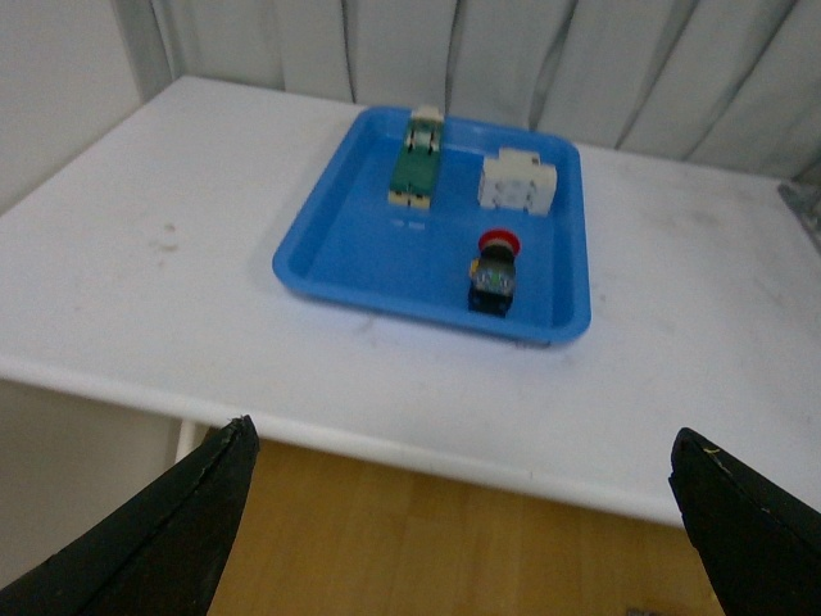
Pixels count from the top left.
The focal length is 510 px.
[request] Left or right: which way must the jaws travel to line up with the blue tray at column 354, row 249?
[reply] left
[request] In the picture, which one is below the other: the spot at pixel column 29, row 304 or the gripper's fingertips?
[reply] the gripper's fingertips
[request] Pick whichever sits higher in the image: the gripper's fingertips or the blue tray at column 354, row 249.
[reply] the blue tray at column 354, row 249
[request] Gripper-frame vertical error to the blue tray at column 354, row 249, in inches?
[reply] down by 4.6 in
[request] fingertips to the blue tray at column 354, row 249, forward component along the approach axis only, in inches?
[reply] 14.5 in
